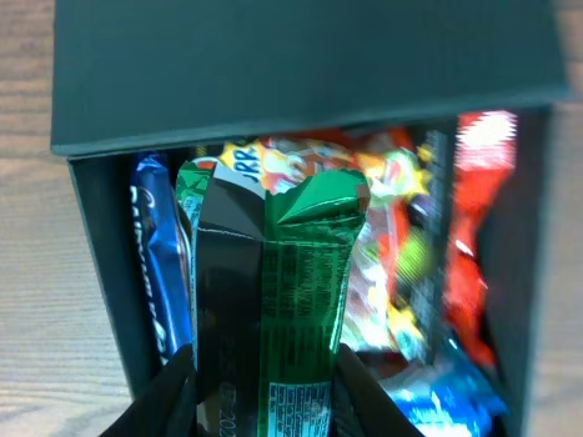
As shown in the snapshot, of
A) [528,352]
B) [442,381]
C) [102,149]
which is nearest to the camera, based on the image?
[102,149]

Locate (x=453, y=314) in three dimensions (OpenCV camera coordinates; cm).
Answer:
(8.8, 5.2, 22.7)

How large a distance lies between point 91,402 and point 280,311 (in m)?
0.310

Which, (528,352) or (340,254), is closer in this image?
(340,254)

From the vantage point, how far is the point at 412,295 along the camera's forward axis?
19.8 centimetres

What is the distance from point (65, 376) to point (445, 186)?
11.98 inches

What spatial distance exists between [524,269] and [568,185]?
9.0cm

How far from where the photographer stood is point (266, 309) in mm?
75

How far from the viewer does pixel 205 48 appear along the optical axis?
0.165 m

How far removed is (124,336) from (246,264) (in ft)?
0.523

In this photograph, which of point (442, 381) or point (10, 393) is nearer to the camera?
point (442, 381)

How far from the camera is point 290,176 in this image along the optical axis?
0.644 feet

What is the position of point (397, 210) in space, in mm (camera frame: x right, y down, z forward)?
(48, -4, 188)

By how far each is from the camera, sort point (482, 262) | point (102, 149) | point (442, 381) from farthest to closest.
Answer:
point (482, 262) > point (442, 381) > point (102, 149)

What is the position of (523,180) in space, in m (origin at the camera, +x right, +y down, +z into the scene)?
(0.098, -0.016, 0.179)

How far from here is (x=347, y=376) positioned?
7.6cm

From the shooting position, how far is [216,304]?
7.6 centimetres

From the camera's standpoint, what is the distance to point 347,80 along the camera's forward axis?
15.8 centimetres

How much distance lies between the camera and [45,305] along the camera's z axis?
0.283m

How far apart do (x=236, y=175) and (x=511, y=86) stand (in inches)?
4.64

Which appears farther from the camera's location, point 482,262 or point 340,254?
point 482,262

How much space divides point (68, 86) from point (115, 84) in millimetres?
21

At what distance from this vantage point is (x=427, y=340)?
19.9 cm
